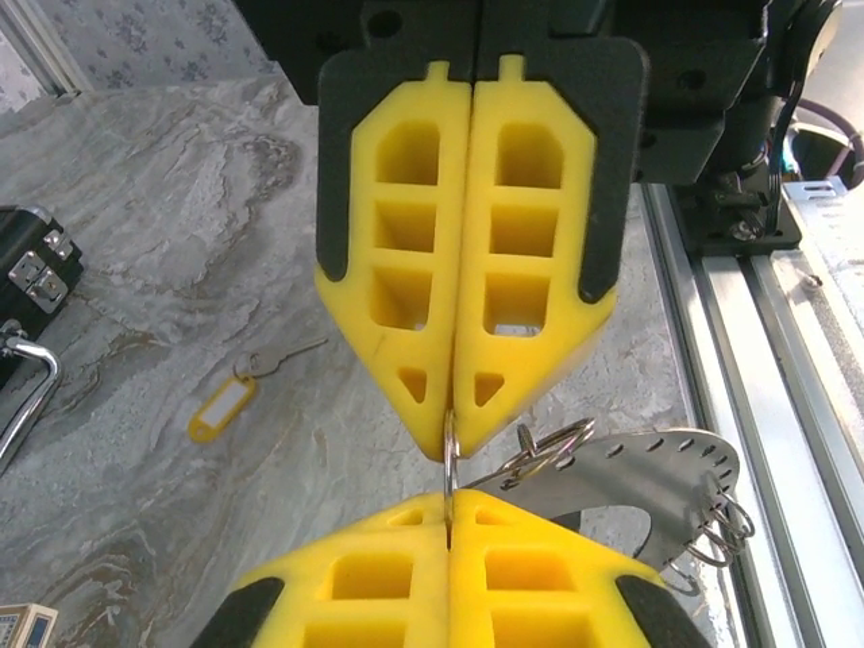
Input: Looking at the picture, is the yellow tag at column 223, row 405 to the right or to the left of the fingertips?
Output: left
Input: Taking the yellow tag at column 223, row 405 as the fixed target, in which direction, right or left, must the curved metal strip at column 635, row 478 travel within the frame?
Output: left
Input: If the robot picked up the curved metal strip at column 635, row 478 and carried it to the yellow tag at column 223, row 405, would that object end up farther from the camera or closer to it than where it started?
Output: farther
